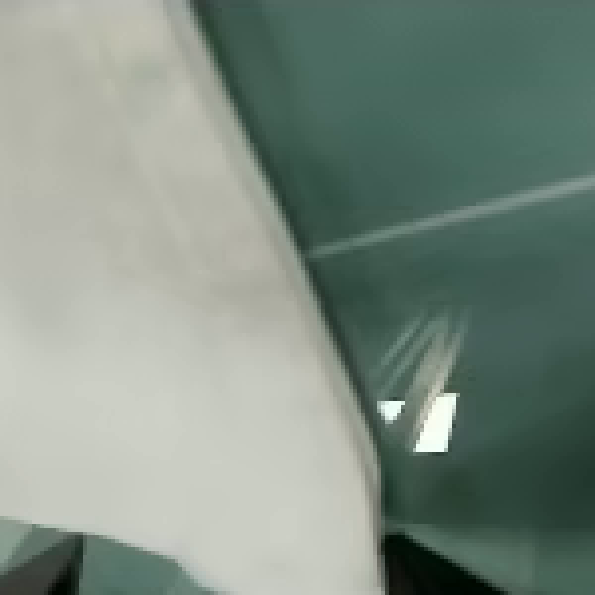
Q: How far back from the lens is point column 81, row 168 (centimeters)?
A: 16.8 cm
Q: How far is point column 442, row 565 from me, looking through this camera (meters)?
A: 0.173 m
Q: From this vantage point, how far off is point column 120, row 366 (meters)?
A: 0.193 m
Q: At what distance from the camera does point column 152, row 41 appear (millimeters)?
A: 147 mm
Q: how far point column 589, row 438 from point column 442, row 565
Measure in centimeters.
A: 4.0 cm
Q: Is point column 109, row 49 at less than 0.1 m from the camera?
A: no
